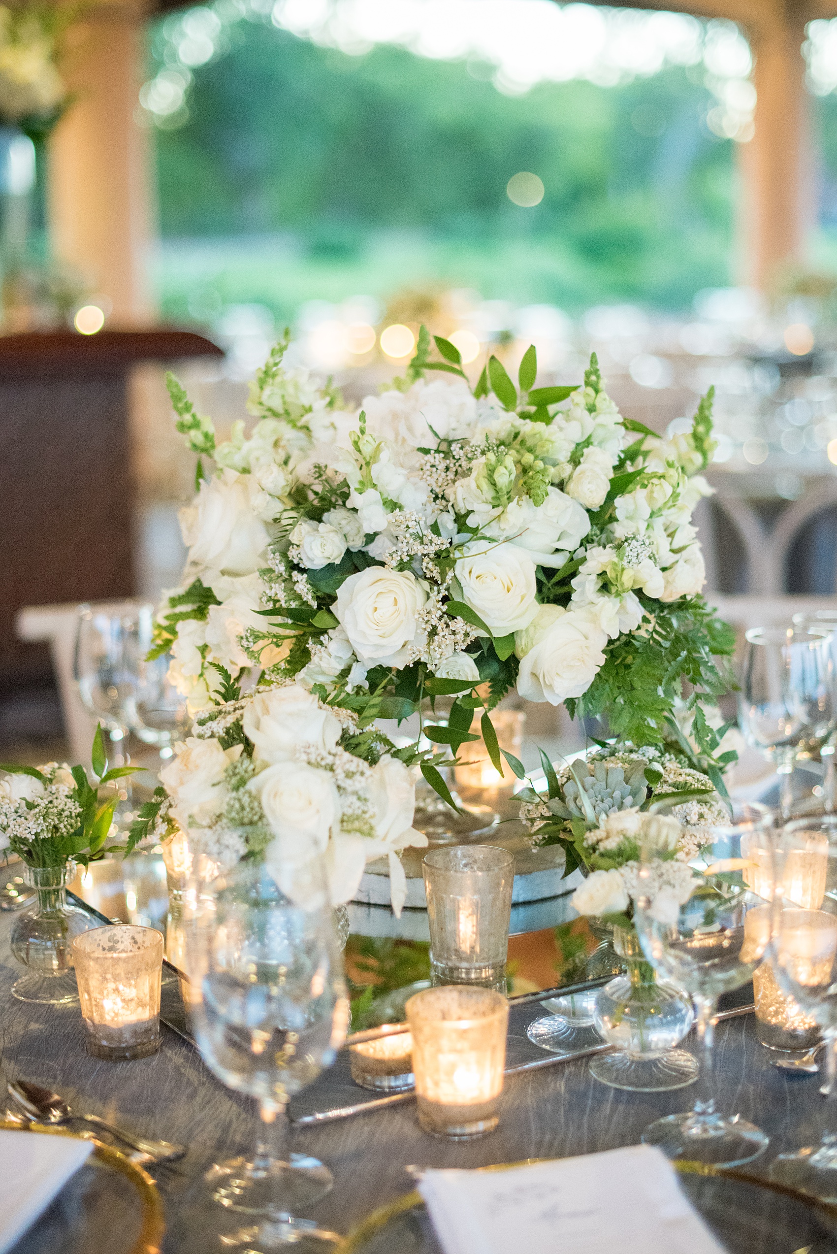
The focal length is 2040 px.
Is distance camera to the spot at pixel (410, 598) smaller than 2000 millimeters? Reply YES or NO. YES
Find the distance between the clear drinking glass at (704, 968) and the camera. roughly 1020 millimeters
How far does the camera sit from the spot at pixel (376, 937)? roughly 1222 millimeters
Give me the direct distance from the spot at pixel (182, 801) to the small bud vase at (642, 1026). roughly 275 millimeters
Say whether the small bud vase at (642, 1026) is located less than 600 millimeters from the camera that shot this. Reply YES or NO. NO
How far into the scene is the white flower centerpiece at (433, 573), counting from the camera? roughly 1151 millimeters
